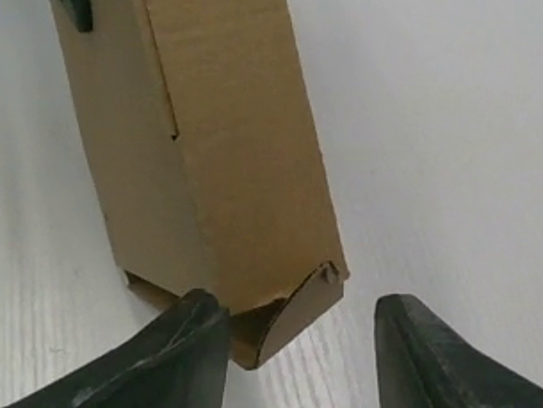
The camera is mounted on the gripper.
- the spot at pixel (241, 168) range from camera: 154 mm
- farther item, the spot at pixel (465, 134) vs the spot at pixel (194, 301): the spot at pixel (465, 134)
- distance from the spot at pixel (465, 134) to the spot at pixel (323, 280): 250 mm
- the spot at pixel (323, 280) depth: 159 mm
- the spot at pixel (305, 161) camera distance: 157 mm
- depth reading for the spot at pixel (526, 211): 359 mm
